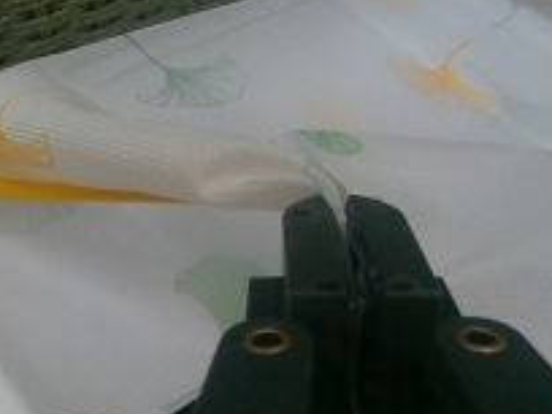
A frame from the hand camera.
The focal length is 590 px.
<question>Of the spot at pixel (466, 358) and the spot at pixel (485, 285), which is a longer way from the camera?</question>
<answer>My answer is the spot at pixel (485, 285).</answer>
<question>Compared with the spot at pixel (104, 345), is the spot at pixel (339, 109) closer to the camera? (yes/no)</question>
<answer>No</answer>
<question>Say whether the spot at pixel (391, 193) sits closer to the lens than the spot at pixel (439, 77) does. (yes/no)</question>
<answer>Yes</answer>
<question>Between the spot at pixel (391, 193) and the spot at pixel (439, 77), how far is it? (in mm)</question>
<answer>Estimated: 91 mm.</answer>
